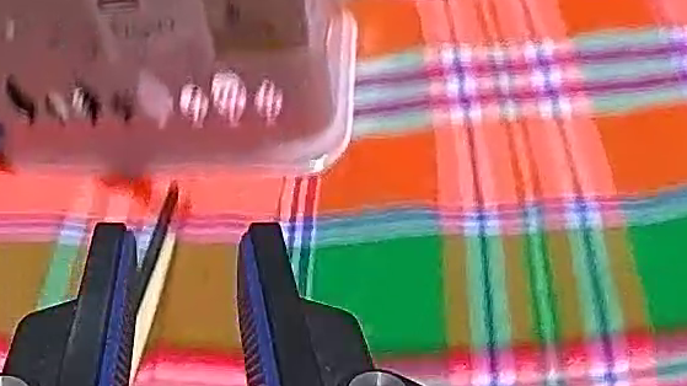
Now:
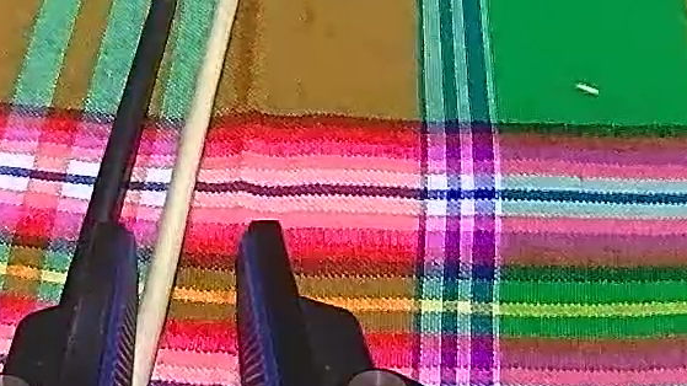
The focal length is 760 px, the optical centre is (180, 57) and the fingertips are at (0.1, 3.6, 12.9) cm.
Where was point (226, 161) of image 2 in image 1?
[149, 368]
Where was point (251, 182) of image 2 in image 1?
[164, 383]
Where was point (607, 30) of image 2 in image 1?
[386, 293]
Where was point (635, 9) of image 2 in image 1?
[407, 279]
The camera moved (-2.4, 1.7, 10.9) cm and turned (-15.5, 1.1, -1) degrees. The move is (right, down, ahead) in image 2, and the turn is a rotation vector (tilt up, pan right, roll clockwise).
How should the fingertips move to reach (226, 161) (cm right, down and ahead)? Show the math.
Same point in image 1: (149, 368)
Lens distortion: large, but it has little effect on this depth
With the camera's turn undone = (149, 368) rotated by (15.5, -1.1, 1) degrees = (134, 147)
Parallax in x = 134 - 226 = -92 px
Pixels from centre = 134 - 180 = -46 px
Depth = (focal length * move right - pixels from centre * move ahead) / parallax = (760 * (-2.4) - (-46) * 10.9) / (-92) = (-1824 - (-501.4)) / (-92) = -1322.6 / (-92) = 14.4 cm
Right of the camera = (x - centre x) * depth / focal length = (226 - 180) * 14.4 / 760 = 0.9 cm
Down from the camera = (y - centre y) * depth / focal length = (161 - 57) * 14.4 / 760 = 2.0 cm
Offset = (right, down, depth) - fingertips = (0.9, 2.0, 14.4) - (0.1, 3.6, 12.9) = (0.8, -1.6, 1.5) cm
Would the fingertips close on that exact spot? no
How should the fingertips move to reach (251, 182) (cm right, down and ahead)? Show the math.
Same point in image 1: (164, 383)
Lens distortion: large, but it has little effect on this depth
With the camera's turn undone = (164, 383) rotated by (15.5, -1.1, 1) degrees = (147, 160)
Parallax in x = 147 - 251 = -104 px
Pixels from centre = 147 - 180 = -33 px
Depth = (focal length * move right - pixels from centre * move ahead) / parallax = (760 * (-2.4) - (-33) * 10.9) / (-104) = (-1824 - (-359.7)) / (-104) = -1464.3 / (-104) = 14.1 cm
Right of the camera = (x - centre x) * depth / focal length = (251 - 180) * 14.1 / 760 = 1.3 cm
Down from the camera = (y - centre y) * depth / focal length = (182 - 57) * 14.1 / 760 = 2.3 cm
Offset = (right, down, depth) - fingertips = (1.3, 2.3, 14.1) - (0.1, 3.6, 12.9) = (1.2, -1.3, 1.2) cm
Would the fingertips close on that exact spot? maybe
